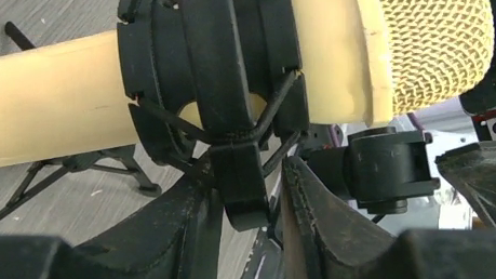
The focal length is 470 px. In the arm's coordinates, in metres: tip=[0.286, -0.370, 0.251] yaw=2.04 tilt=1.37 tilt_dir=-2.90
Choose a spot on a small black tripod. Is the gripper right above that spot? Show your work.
Small black tripod: at (23, 195)
Going straight down, the gripper lands at: (249, 156)
Gap right in the image ≈ 0.022 m, ignoring height (the point only appears left of the landing spot because of the viewpoint)
Gap up in the image ≈ 0.020 m, ignoring height (the point only appears below the landing spot because of the viewpoint)
Image right, in the arm's axes = (cos(yaw), sin(yaw)) = (cos(2.04), sin(2.04)) = (-0.452, 0.892)
Image up, in the arm's axes = (-sin(yaw), cos(yaw)) = (-0.892, -0.452)
Move = gap right × image right + gap up × image up = 0.022 × (-0.452, 0.892) + 0.020 × (-0.892, -0.452) = (-0.028, 0.011) m
Goal = tip + move = (0.286, -0.370) + (-0.028, 0.011) = (0.258, -0.359) m
Length of the move = √((-0.028)² + 0.011²) = 0.030 m
Lined up (within 0.02 m)? 0.030 ≥ 0.02, so no
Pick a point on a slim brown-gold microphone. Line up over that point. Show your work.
Slim brown-gold microphone: at (392, 11)
Going straight down, the gripper lands at: (249, 156)
Gap right in the image ≈ -0.015 m, ignoring height (the point only appears right of the landing spot because of the viewpoint)
Gap up in the image ≈ 0.021 m
Image right, in the arm's axes = (cos(yaw), sin(yaw)) = (cos(2.04), sin(2.04)) = (-0.452, 0.892)
Image up, in the arm's axes = (-sin(yaw), cos(yaw)) = (-0.892, -0.452)
Move = gap right × image right + gap up × image up = -0.015 × (-0.452, 0.892) + 0.021 × (-0.892, -0.452) = (-0.012, -0.023) m
Goal = tip + move = (0.286, -0.370) + (-0.012, -0.023) = (0.274, -0.393) m
Length of the move = √((-0.012)² + (-0.023)²) = 0.026 m
Already lined up (within 0.02 m)? 0.026 ≥ 0.02, so no
